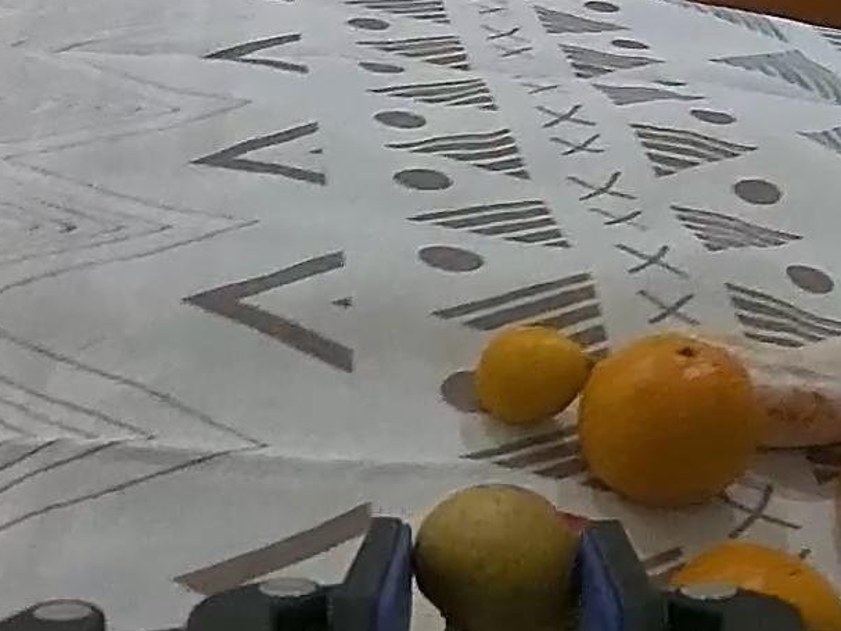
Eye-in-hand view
measured distance the small yellow fruit seen at (531, 372) to the large orange seen at (669, 411) ... 3.7 cm
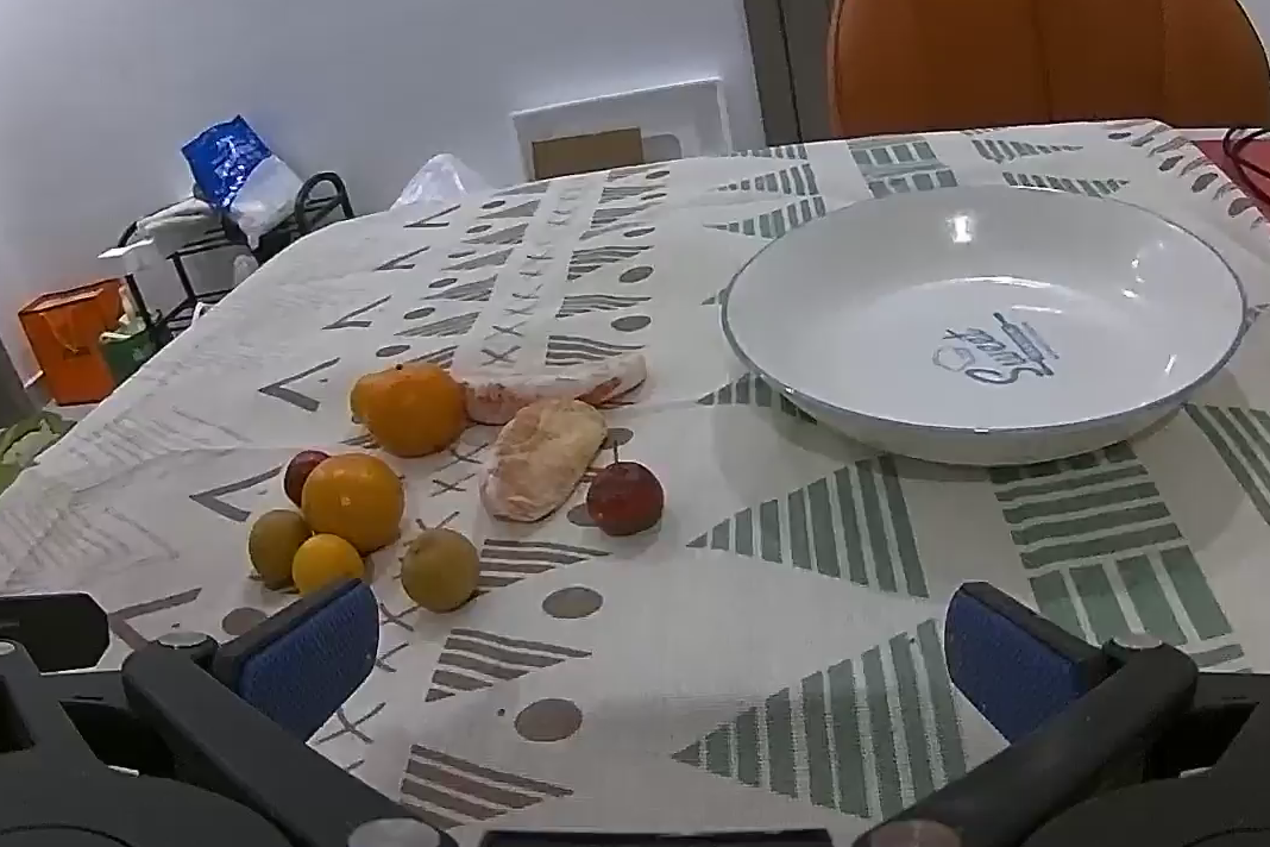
measured distance the small red fruit seen at (628, 499) to the small yellow fruit seen at (442, 563) ... 6.5 cm
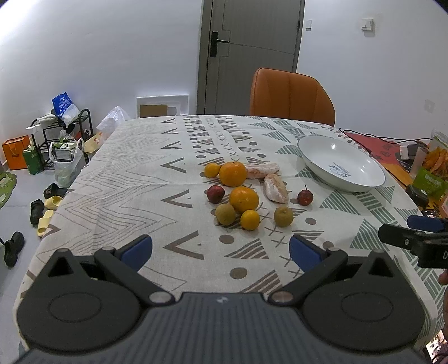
measured distance the small orange seen at (243, 197) to the small yellow fruit seen at (249, 220) ... 3.2 cm
